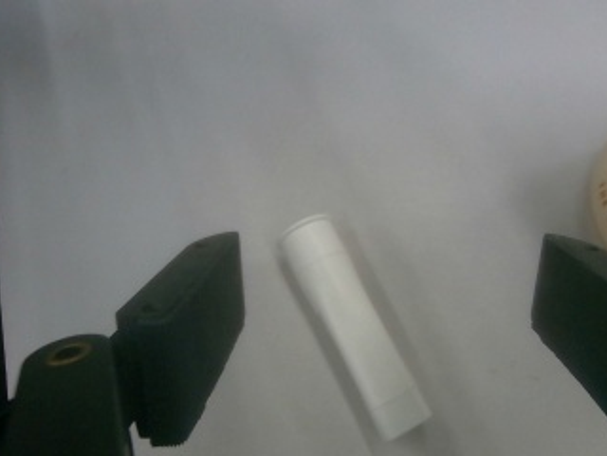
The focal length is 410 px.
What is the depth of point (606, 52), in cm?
23.8
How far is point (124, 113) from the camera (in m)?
0.23
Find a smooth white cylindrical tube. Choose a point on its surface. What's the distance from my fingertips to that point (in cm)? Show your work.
Where the fingertips would meet: pixel (382, 251), depth: about 11.2 cm
Smooth white cylindrical tube: pixel (353, 323), depth: about 15.7 cm
Ahead = object depth - fingertip depth = 15.7 - 11.2 = 4.5 cm
Right of the fingertips: about -0.7 cm
Down from the fingertips: about 3.0 cm
Distance = sqrt(ahead^2 + right^2 + down^2) = sqrt(4.5^2 + (-0.7)^2 + 3.0^2) = 5.5 cm
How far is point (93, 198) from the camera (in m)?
0.20
